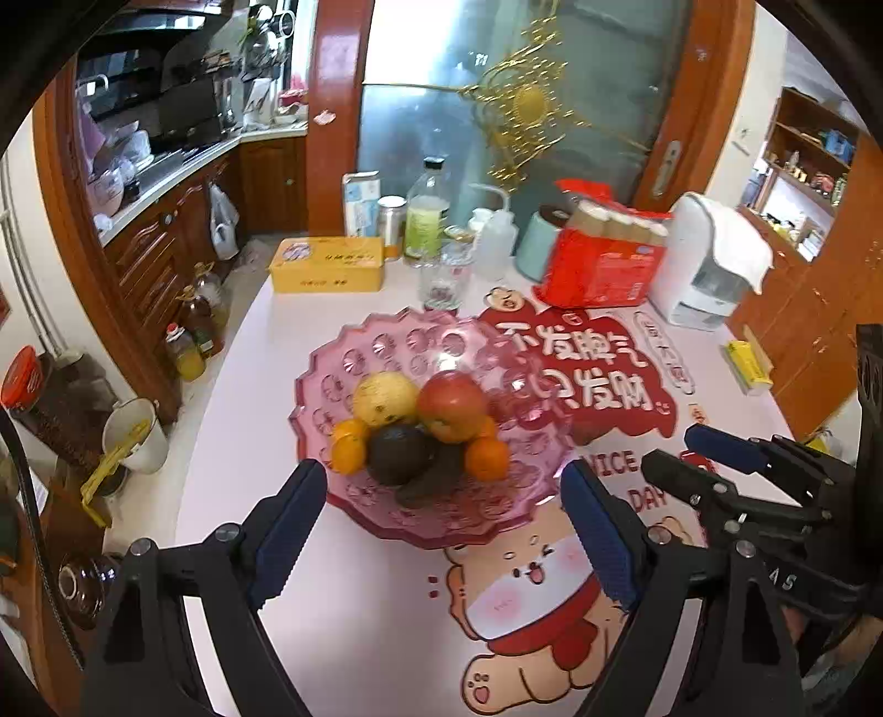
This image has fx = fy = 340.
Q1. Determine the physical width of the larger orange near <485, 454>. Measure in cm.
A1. I'd estimate 4.2cm.

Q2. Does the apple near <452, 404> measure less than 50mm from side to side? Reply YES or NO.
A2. NO

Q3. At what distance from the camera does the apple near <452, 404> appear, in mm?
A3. Maybe 300mm.

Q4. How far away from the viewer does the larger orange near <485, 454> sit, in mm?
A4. I'd estimate 309mm.

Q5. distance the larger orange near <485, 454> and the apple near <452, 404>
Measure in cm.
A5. My estimate is 5.8cm.

